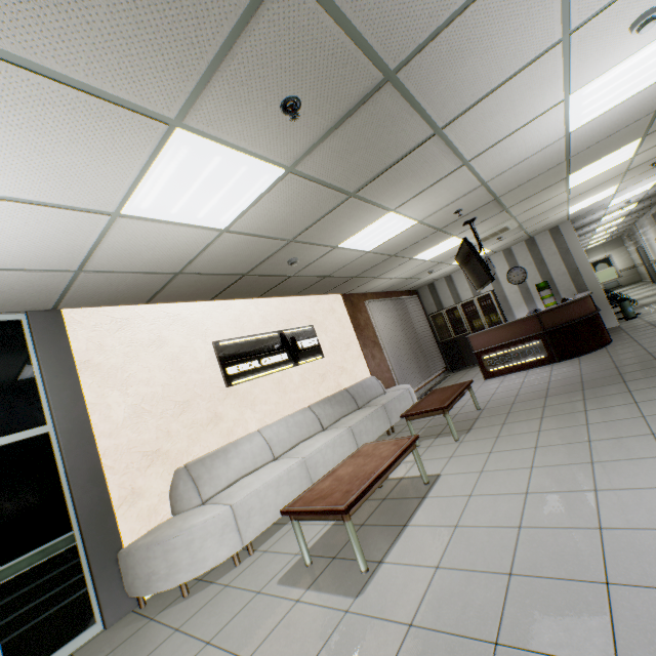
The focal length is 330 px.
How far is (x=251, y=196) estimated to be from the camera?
2.94 m

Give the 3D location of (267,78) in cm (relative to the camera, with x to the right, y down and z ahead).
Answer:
(-35, -143, 188)

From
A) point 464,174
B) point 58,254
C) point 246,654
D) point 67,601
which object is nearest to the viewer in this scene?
point 246,654

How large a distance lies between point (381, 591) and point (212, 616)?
4.97 ft

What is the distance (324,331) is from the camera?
24.2ft

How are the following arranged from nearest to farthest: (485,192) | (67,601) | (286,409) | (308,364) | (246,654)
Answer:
(246,654) < (67,601) < (485,192) < (286,409) < (308,364)

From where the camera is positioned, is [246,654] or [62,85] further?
[246,654]

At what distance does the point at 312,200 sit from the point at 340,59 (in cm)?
149

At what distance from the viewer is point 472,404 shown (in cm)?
648

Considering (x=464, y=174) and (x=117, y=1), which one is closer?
(x=117, y=1)

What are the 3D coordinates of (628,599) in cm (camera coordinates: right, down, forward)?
(153, 138, 167)

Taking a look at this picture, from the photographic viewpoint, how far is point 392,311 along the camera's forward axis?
1006 cm

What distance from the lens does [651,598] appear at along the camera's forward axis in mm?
1636

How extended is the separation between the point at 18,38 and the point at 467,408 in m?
6.89

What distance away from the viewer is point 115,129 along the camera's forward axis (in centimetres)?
186

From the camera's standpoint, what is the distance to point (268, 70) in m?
1.84

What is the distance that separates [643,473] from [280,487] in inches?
138

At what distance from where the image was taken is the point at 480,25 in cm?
204

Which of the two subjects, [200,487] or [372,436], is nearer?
[200,487]

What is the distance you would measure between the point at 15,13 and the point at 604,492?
4.34m

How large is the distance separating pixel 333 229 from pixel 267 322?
99.4 inches

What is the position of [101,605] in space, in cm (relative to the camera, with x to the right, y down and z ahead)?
(-219, 268, 318)

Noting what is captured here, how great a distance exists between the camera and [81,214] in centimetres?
242
